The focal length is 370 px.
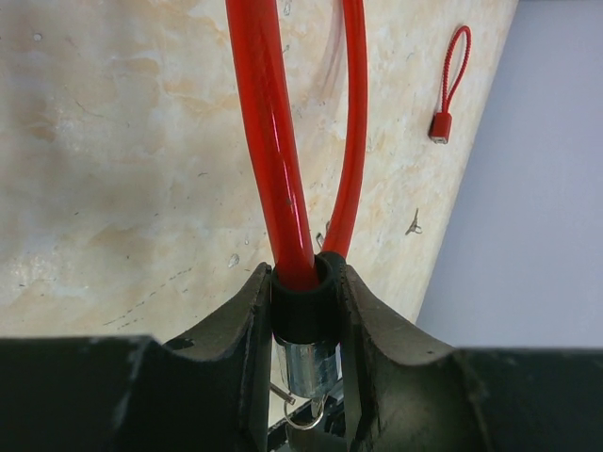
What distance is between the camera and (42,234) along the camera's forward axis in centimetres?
13.0

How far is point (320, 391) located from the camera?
142 millimetres

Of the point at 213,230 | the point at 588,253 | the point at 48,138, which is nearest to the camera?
the point at 48,138

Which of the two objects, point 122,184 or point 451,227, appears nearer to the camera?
point 122,184

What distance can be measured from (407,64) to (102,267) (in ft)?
1.032

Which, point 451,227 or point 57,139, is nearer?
point 57,139

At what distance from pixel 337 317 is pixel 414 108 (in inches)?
12.68

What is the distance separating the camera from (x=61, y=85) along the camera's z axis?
12.2cm

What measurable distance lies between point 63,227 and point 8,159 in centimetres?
3.0

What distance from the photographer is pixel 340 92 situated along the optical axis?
0.265 metres

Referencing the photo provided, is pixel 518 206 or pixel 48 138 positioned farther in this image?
pixel 518 206

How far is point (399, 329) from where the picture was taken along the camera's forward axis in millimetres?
83

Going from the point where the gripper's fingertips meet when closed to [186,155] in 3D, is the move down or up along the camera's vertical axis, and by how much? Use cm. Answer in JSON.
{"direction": "up", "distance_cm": 5.2}

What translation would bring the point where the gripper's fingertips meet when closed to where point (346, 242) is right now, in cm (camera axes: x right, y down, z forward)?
(1.8, -1.1, 3.0)

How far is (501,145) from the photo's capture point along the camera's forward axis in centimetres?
71.6

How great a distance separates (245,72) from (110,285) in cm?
11.1

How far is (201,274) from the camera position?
0.664 feet

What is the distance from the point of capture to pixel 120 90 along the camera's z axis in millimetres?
138

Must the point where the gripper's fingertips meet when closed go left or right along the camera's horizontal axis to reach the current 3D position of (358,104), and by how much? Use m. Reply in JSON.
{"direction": "right", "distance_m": 0.032}

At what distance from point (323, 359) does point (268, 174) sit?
0.230 feet

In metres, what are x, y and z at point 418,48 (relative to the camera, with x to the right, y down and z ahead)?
(0.109, -0.173, 0.356)

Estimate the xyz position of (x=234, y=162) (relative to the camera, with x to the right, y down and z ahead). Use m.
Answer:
(-0.039, -0.035, 0.198)

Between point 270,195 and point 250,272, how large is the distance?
0.134m

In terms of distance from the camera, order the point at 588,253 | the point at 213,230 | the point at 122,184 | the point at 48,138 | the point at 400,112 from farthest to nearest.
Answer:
the point at 588,253
the point at 400,112
the point at 213,230
the point at 122,184
the point at 48,138

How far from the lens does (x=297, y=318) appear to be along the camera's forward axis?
124 mm

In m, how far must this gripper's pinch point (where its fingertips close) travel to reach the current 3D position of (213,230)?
0.074

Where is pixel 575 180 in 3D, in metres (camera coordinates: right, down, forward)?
(0.482, -0.083, 0.653)
